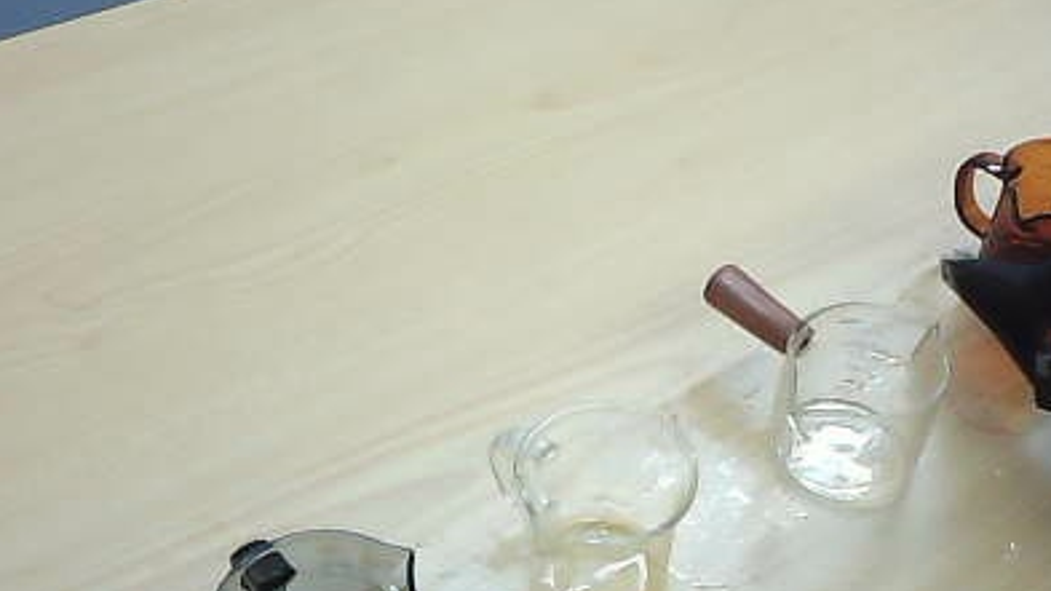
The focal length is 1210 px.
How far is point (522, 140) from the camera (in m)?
0.603
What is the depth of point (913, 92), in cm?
65.8
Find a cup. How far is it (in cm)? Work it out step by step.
Pixel: (600, 480)
Edges: (531, 542), (695, 492)
Size in pixels = √((695 - 531)² + (542 - 492)²) = 171 px
Actual size ≈ 6.5 cm
Depth = focal length · actual size / size in pixels = 1210 · 6.5 / 171 = 46.0 cm
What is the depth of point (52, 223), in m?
0.538
